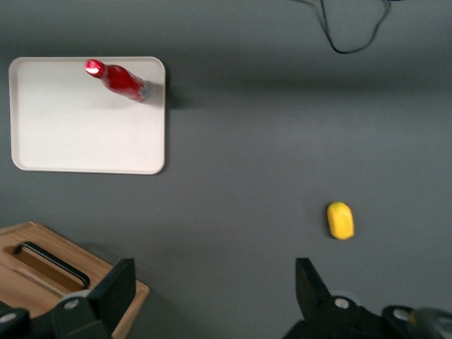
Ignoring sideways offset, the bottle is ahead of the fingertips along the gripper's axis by 36.5 cm.
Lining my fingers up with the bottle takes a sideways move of 19.7 cm to the left.
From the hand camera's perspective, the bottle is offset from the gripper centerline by 17.5 cm up.
